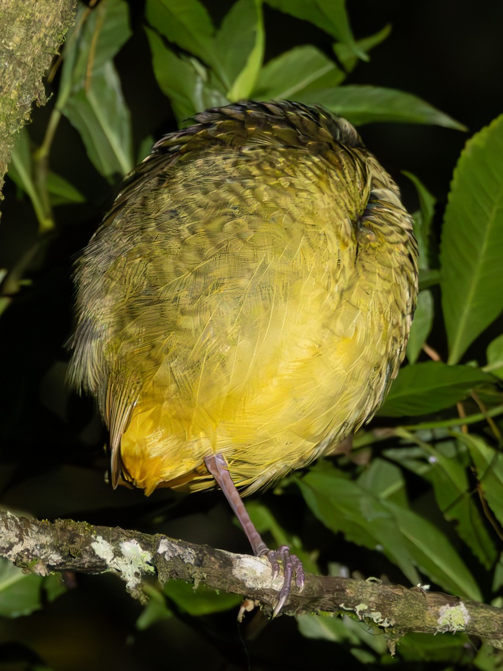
> Estimate how far from the lens the large green leaf located at column 387, row 529 is.
(a) 53.5 centimeters
(b) 100.8 centimeters
(c) 28.4 centimeters
(c) 28.4 centimeters
